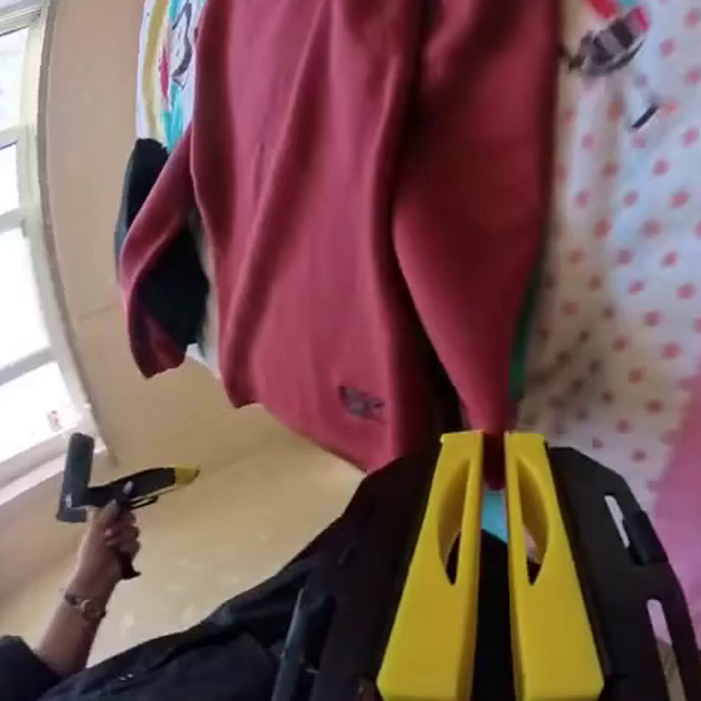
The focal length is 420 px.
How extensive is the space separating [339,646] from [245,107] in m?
0.440

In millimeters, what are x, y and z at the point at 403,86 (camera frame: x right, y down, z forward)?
(19, -148, 215)

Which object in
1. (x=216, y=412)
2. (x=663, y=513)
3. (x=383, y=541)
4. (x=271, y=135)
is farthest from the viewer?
(x=216, y=412)

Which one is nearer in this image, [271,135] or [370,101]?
[370,101]

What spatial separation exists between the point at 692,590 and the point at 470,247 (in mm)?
221

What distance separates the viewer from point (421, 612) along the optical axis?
6.2cm

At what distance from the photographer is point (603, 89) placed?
15.4 centimetres

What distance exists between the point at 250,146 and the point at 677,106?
35.2cm

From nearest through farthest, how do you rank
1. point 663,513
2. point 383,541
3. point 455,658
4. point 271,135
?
point 455,658 < point 383,541 < point 663,513 < point 271,135

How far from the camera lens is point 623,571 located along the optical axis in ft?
0.189

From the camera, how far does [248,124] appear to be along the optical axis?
0.381m

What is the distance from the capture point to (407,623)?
2.41 inches

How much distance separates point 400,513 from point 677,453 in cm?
15.4

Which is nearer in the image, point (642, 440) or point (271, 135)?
point (642, 440)

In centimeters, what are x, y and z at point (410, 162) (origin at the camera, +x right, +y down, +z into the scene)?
(2.7, -10.3, 22.0)

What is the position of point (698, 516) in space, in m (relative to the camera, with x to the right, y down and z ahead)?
(0.165, 0.074, 0.139)

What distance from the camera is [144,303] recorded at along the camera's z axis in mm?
632

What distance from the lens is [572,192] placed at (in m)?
0.179

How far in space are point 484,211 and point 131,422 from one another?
1.516m

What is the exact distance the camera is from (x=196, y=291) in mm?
680

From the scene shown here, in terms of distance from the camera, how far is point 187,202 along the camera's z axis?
0.568m

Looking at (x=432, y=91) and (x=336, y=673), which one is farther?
(x=432, y=91)
